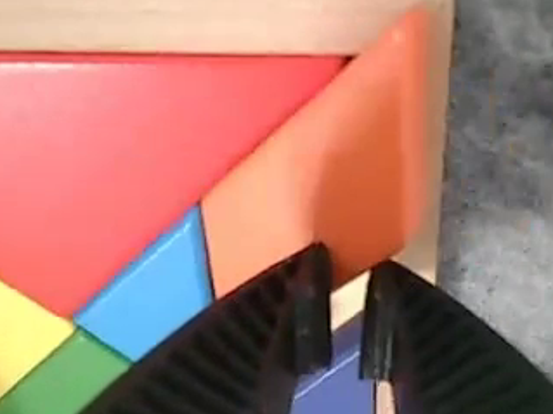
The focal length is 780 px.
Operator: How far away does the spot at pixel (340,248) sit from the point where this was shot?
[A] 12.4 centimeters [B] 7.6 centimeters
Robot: A
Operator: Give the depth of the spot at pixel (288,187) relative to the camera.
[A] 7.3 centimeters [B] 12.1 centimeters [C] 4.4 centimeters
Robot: B
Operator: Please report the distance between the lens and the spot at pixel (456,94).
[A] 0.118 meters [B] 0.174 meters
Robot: A
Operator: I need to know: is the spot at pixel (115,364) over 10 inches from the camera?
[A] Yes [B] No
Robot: B
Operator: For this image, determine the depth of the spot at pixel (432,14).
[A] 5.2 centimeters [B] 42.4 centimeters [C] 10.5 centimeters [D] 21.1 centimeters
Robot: C
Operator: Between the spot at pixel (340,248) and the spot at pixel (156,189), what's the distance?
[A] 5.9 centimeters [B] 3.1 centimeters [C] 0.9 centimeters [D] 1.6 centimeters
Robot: B
